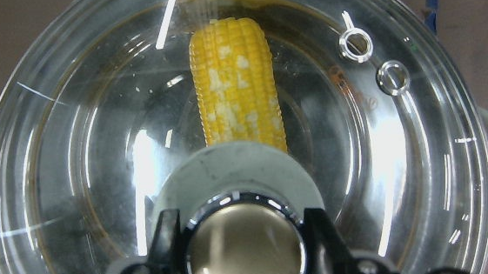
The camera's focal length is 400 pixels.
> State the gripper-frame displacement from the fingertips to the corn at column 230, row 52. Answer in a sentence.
You'd move 0.1 cm left, 6.8 cm up and 8.2 cm forward.
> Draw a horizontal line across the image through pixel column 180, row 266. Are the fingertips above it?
Yes.
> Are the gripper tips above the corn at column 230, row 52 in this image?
No.
